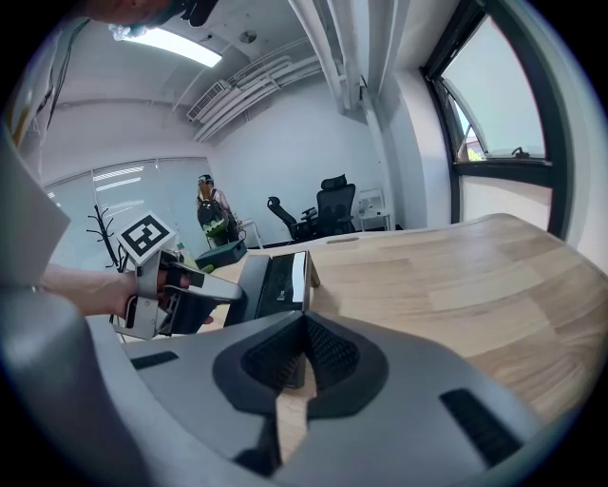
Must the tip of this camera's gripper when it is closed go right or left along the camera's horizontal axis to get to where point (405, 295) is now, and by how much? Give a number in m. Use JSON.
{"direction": "right", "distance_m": 0.176}

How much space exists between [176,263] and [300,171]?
2.393m

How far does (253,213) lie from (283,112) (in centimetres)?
195.1

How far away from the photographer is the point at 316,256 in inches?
17.23

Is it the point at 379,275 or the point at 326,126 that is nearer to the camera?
the point at 379,275

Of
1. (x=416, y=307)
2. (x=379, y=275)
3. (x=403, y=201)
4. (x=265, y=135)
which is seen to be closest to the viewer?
(x=416, y=307)

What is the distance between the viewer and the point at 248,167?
8.134ft

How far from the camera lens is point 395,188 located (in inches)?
65.74

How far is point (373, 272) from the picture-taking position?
11.15 inches

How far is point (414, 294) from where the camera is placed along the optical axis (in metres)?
0.192

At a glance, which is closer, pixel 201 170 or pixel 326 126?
pixel 326 126

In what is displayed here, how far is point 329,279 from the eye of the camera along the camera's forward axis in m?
0.311

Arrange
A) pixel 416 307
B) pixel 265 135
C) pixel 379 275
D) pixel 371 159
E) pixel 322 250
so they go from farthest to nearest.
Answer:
pixel 265 135 > pixel 371 159 > pixel 322 250 > pixel 379 275 > pixel 416 307

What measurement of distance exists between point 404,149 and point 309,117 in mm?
1547

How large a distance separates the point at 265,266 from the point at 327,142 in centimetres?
233.3

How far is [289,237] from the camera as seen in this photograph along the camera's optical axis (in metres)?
2.782

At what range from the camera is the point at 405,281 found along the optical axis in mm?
228

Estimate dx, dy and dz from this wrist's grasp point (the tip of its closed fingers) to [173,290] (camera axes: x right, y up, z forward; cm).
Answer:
(-16.0, -1.1, 3.5)

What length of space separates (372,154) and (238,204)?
2649 millimetres

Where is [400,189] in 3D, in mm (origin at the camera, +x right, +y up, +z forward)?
(1291, 672, 1626)

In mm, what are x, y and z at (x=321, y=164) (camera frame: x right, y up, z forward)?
(292, 1200, 2083)

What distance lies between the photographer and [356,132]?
68.32 inches

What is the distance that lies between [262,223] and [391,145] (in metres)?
2.543

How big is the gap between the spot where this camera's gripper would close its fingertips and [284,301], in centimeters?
8.5

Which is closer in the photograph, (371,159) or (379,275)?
(379,275)

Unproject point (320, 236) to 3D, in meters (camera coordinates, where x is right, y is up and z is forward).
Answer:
(0.216, 0.050, 1.740)

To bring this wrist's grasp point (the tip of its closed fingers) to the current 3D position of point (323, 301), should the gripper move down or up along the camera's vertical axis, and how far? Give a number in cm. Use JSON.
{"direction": "down", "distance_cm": 6.0}
